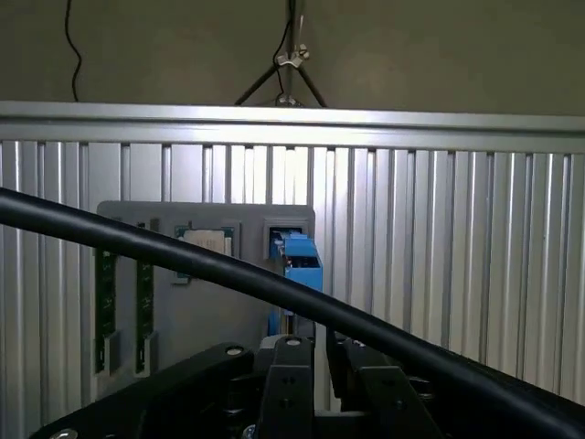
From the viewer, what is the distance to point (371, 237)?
0.357m

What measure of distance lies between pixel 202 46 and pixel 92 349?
1.093 meters

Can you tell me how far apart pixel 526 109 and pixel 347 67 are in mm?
629

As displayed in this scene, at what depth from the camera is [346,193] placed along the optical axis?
35.4 centimetres

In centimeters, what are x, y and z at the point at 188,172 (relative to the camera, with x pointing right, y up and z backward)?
(-10.0, 4.9, -34.7)

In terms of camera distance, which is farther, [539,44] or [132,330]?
[539,44]

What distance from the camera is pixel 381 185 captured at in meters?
0.355

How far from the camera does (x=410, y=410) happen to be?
3.01 inches

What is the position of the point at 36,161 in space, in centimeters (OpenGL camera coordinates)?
(-24.5, 5.9, -34.0)

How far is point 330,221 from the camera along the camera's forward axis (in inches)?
13.95

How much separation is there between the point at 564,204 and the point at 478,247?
4.02 inches

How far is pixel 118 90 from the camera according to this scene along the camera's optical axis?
3.793 feet

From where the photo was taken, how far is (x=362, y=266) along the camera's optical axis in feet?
1.164

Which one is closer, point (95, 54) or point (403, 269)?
point (403, 269)

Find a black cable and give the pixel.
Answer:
[137, 243]

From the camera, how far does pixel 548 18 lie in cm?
123.8

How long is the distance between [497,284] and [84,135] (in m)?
0.434

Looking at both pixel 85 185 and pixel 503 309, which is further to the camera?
pixel 503 309
